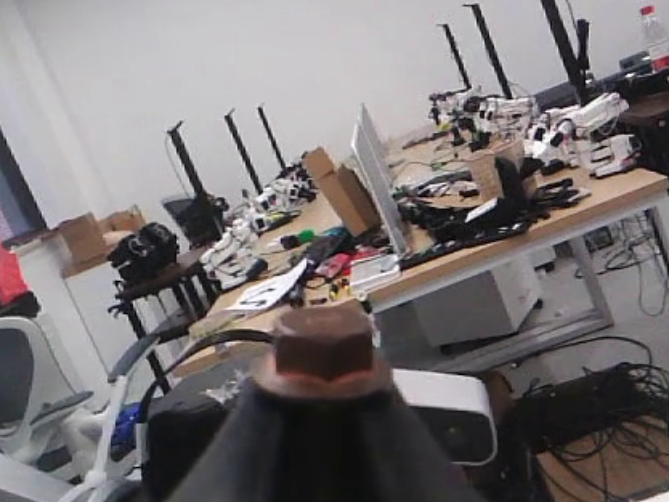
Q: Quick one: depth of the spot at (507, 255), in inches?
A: Maybe 69.3 in.
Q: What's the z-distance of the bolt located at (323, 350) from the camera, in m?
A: Maybe 0.103 m.
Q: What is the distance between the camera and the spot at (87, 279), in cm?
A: The spot at (87, 279) sits about 470.5 cm away.
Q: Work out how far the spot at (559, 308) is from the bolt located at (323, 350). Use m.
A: My estimate is 3.247 m.
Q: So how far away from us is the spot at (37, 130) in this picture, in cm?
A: Around 501.7 cm.
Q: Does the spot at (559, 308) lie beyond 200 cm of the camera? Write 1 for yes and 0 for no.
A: 1
